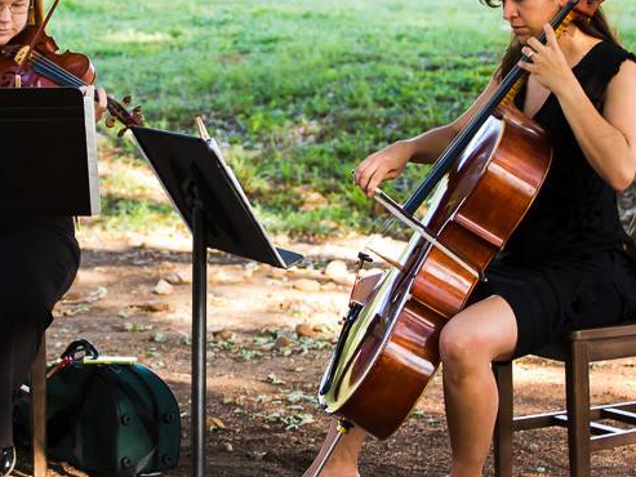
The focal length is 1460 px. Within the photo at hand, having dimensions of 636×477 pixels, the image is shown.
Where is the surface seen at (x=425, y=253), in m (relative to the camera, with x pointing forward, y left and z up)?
(3.60, -0.26, -0.04)

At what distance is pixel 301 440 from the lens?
4.64 meters

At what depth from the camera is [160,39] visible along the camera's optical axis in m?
12.4

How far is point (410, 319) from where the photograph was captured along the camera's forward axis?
141 inches

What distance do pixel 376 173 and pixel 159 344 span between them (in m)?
2.28

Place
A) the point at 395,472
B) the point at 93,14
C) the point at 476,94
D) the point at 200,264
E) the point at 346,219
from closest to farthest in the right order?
1. the point at 200,264
2. the point at 395,472
3. the point at 346,219
4. the point at 476,94
5. the point at 93,14

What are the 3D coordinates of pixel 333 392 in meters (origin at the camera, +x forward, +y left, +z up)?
(3.71, -0.04, -0.39)

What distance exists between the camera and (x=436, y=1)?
1518 centimetres

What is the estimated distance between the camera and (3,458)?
414cm

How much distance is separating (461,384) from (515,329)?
19cm

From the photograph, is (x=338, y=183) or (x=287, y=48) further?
(x=287, y=48)

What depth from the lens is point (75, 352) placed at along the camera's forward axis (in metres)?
4.57

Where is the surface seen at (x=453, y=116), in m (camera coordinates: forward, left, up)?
(9.58, -0.89, 0.80)

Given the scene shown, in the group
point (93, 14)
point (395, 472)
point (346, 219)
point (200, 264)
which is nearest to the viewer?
point (200, 264)

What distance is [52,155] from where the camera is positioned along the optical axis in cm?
364

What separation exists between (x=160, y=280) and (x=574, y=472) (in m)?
3.66

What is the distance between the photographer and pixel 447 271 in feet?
11.8

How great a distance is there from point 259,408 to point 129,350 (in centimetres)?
100

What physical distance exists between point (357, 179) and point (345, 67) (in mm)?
7106

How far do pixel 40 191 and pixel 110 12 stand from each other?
10.6 metres

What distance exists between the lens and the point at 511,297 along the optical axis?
145 inches

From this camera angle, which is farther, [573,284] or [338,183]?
[338,183]
